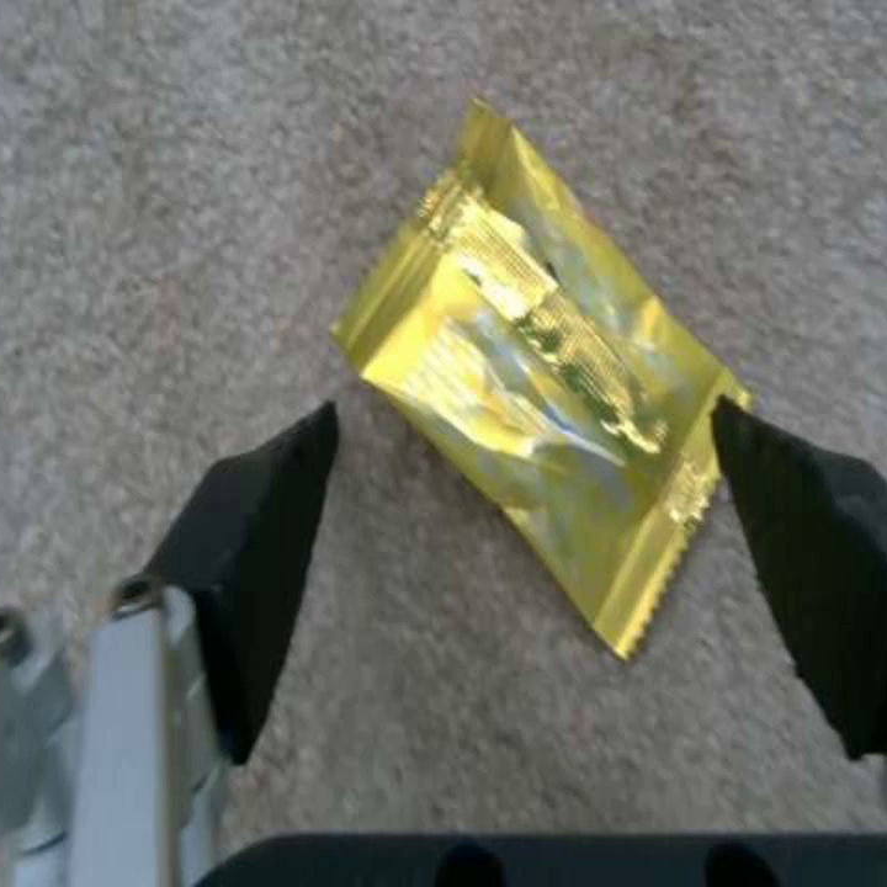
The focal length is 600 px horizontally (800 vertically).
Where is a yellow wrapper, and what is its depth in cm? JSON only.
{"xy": [537, 407], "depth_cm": 11.9}
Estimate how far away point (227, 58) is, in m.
0.12
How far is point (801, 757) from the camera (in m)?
0.12
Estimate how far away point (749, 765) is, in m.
0.12
